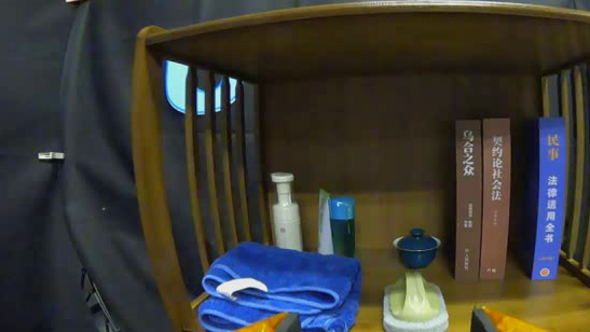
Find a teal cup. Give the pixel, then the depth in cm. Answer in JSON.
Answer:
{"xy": [342, 224], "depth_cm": 52.9}

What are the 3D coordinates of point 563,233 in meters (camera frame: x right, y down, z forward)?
(0.417, 0.127, 0.431)

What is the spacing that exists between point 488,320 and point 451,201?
513mm

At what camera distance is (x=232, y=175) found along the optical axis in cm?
55.5

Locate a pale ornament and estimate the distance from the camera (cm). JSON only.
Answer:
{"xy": [415, 306], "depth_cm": 33.8}

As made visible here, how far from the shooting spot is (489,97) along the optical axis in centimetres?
55.0

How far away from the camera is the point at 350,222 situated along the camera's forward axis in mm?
529

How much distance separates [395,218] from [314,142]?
21.9cm

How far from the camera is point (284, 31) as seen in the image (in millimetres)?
326

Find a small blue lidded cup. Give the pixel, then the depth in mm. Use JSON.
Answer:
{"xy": [417, 247], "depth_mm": 510}

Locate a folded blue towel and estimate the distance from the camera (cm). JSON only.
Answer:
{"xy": [276, 292], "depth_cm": 38.1}

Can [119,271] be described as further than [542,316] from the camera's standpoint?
Yes

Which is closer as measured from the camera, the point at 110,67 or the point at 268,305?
the point at 268,305

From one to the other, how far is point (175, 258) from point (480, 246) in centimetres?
40.5

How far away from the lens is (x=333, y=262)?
44.5 centimetres

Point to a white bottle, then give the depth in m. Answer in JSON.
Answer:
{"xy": [285, 211], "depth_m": 0.553}

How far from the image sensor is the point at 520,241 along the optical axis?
0.463 m

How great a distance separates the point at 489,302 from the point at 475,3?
15.79 inches

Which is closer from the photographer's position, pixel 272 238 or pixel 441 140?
pixel 441 140

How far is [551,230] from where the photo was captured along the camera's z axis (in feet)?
1.254

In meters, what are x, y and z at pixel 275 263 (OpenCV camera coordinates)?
(-0.030, 0.143, 0.444)

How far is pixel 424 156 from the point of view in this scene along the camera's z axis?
596 millimetres
